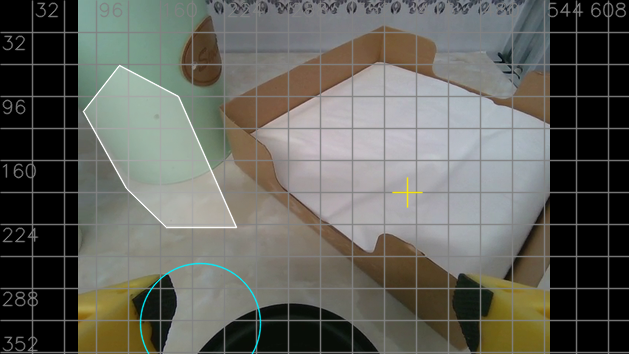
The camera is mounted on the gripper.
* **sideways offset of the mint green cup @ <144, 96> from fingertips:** Left: 4.1 inches.
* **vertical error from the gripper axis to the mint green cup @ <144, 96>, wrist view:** Up: 1.7 inches.
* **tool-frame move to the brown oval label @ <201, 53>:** Left: 2.9 inches, up: 2.6 inches, forward: 5.4 inches.
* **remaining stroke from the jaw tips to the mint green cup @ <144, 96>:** 4.5 inches.
